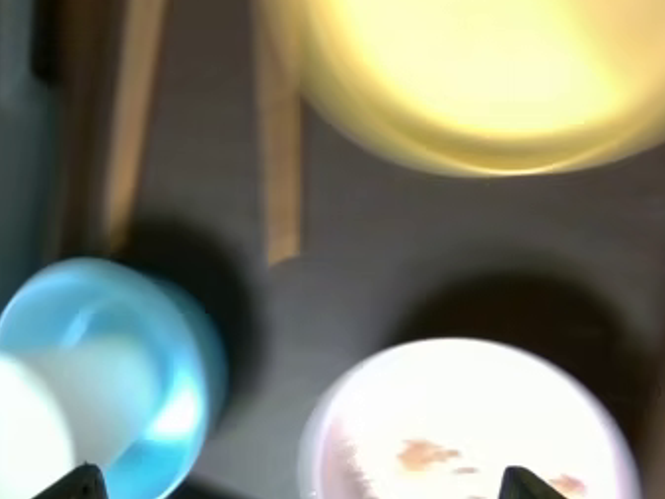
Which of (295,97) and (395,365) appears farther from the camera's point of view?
(295,97)

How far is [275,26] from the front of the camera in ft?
0.975

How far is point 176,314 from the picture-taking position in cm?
28.7

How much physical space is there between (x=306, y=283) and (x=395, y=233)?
4.8cm

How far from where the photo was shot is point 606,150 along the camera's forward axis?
25.3cm

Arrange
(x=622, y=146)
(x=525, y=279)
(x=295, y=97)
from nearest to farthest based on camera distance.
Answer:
(x=622, y=146), (x=525, y=279), (x=295, y=97)

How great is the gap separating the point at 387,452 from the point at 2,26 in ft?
0.857

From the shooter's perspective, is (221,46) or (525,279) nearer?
(525,279)

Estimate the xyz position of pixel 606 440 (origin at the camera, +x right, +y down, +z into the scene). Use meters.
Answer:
(0.096, 0.067, 0.227)

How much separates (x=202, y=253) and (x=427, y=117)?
12.6 cm

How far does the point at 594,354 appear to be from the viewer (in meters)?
0.271

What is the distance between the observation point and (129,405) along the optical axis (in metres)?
0.274

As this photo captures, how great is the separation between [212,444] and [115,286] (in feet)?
0.327

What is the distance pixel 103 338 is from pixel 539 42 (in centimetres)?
22.8

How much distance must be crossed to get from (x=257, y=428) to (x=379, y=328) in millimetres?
83

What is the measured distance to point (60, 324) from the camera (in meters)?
0.304

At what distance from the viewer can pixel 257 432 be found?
1.042 feet

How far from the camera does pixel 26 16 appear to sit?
299 millimetres

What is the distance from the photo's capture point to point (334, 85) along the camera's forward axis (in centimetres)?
29.2

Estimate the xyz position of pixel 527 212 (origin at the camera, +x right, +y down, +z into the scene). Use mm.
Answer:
(81, -15, 274)

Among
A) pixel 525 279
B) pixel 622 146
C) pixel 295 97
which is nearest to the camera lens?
pixel 622 146

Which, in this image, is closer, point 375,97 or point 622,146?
point 622,146

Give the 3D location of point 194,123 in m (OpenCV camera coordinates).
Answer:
(-0.068, -0.061, 0.313)
